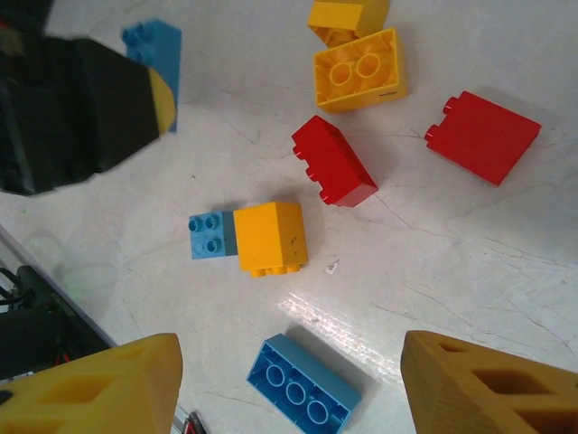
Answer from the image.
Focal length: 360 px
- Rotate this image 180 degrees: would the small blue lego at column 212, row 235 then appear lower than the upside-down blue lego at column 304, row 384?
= yes
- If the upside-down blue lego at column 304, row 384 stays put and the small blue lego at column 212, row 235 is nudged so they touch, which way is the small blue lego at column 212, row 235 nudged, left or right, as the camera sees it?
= right
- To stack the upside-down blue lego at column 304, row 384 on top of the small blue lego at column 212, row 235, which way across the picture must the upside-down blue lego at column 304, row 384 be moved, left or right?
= left
